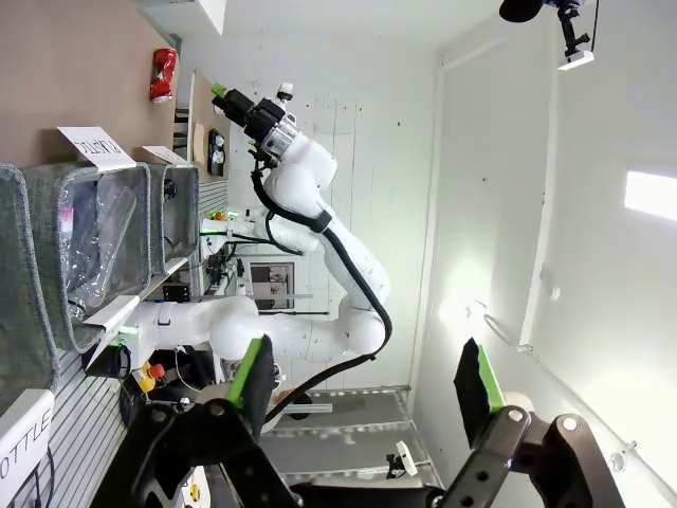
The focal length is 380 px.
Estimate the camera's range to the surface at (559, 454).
3.3 inches
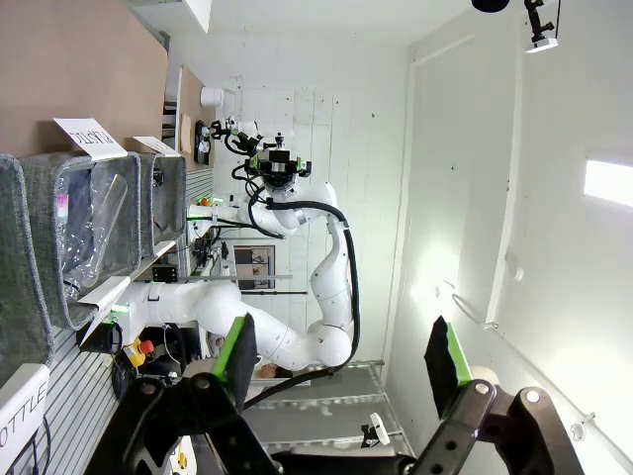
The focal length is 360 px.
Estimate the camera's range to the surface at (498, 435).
3.5 inches
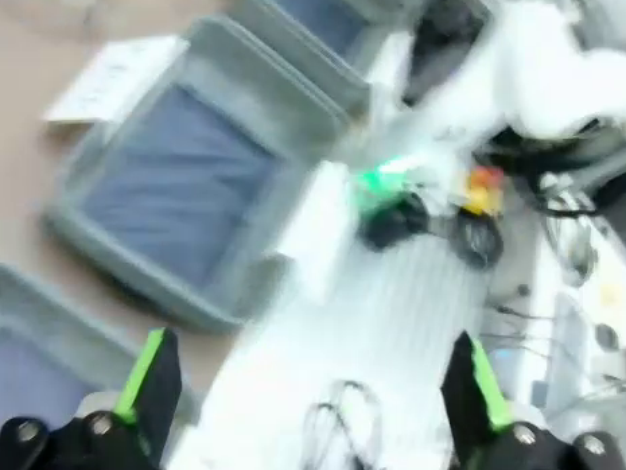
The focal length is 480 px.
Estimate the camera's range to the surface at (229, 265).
20.7 inches
